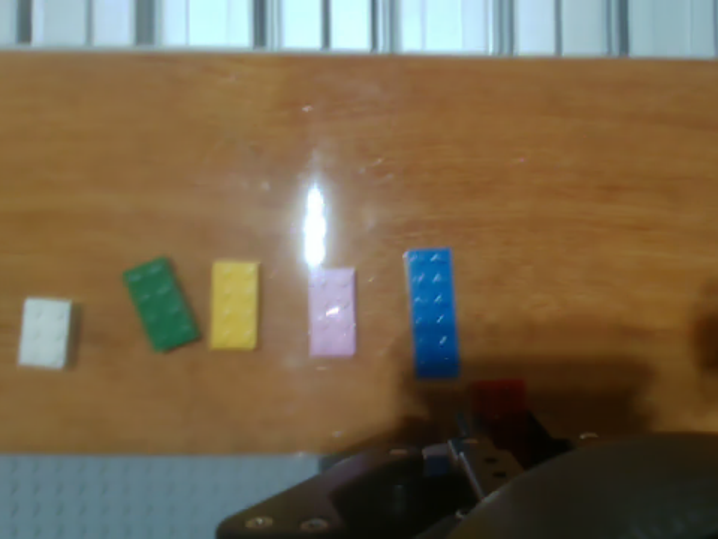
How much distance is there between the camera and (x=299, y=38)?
0.265 m

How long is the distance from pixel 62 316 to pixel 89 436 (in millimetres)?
46

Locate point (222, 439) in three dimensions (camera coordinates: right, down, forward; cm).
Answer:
(-5.1, 6.3, 25.4)

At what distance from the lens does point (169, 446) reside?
0.254 m

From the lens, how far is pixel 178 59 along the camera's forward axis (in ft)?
0.859

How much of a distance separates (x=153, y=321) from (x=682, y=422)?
20.1cm

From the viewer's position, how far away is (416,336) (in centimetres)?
24.7

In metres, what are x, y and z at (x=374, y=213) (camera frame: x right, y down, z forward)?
(0.006, -0.021, 0.258)

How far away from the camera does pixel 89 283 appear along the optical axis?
25.7 cm

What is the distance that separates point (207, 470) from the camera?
0.822 feet

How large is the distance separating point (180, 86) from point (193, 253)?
0.064 meters

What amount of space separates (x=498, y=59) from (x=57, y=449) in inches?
8.72

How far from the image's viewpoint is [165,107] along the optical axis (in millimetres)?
261

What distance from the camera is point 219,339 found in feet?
0.803

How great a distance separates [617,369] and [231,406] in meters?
0.146

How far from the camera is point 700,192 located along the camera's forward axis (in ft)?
0.844

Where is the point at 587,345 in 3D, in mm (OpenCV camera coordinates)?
(87, 29, 255)
